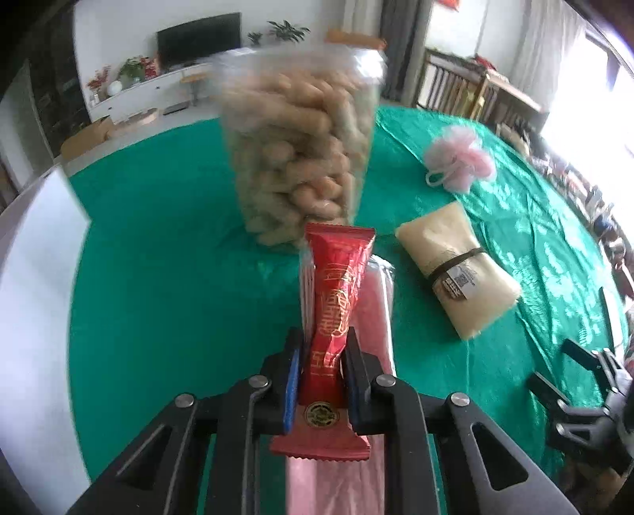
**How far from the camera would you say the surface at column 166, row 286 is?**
~18.2 centimeters.

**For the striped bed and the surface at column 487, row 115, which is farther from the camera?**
This image doesn't seem to have a striped bed in it.

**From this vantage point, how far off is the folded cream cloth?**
~17.3 centimeters.

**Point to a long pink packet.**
column 375, row 313

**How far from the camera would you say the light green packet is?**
This photo doesn't show any light green packet.

